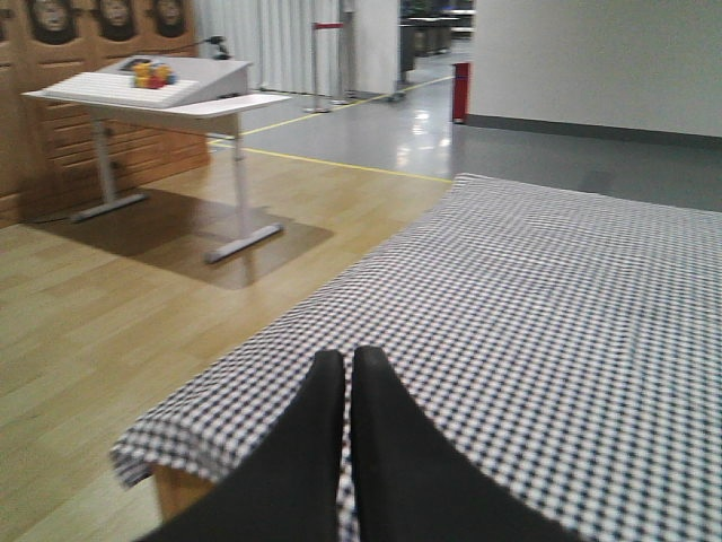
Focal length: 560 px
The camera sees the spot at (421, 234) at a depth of 4.7 feet.
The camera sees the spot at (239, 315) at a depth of 6.7 feet.
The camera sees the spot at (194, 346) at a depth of 6.1 feet.
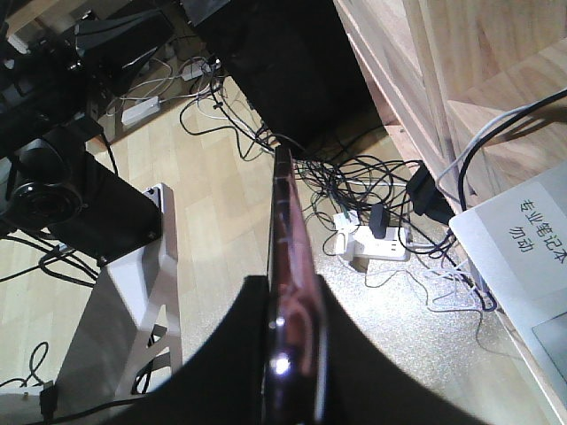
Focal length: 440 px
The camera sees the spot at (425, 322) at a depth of 3.5 feet.
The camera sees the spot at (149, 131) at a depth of 7.3 feet.
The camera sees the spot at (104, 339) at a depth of 1.7 feet.
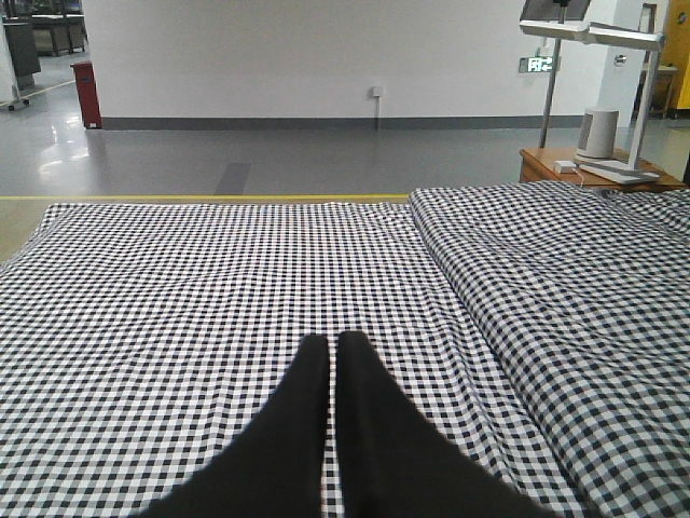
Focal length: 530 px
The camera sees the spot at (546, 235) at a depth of 3.8 feet.
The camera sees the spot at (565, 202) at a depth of 4.3 feet.
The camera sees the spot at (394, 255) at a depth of 4.1 feet.
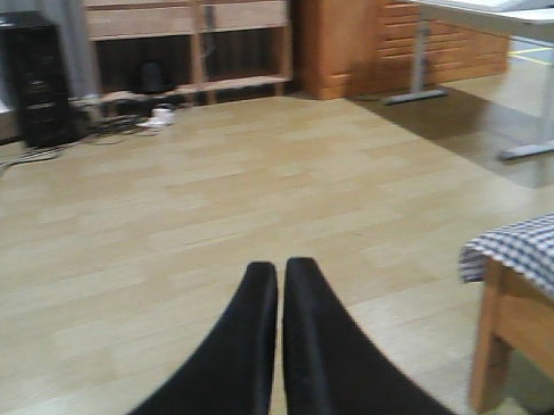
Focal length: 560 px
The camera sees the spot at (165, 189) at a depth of 7.0 feet.
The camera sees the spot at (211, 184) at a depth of 7.1 feet.
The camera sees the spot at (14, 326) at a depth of 5.3 feet.
